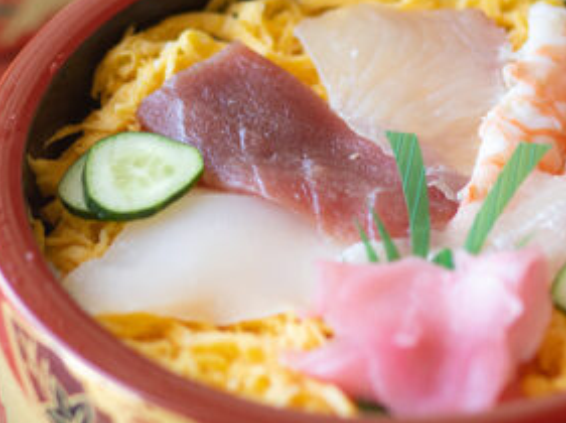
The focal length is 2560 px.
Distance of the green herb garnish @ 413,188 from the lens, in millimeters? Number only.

507

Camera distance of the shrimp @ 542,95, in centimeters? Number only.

53.1

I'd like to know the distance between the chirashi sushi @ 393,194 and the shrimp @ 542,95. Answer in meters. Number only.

0.041

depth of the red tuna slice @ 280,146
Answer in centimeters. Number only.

52.4

